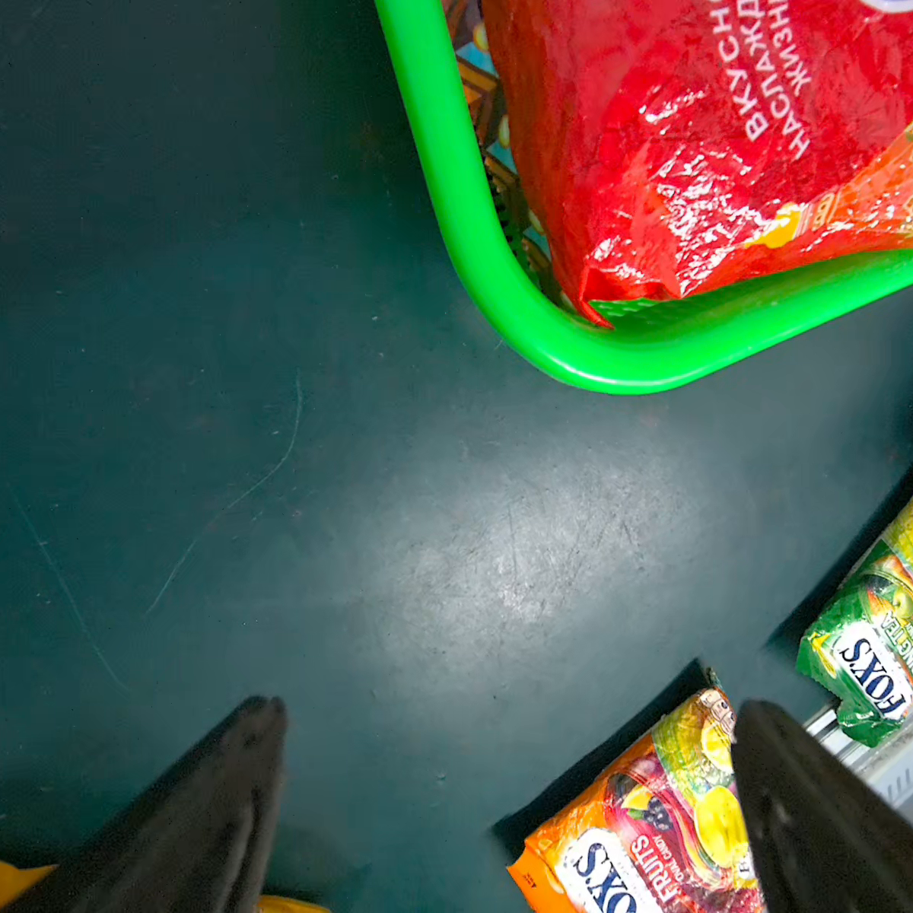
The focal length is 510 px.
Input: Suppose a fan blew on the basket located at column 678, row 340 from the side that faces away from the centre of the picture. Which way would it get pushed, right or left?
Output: left
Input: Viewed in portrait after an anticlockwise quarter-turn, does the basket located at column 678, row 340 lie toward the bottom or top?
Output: top
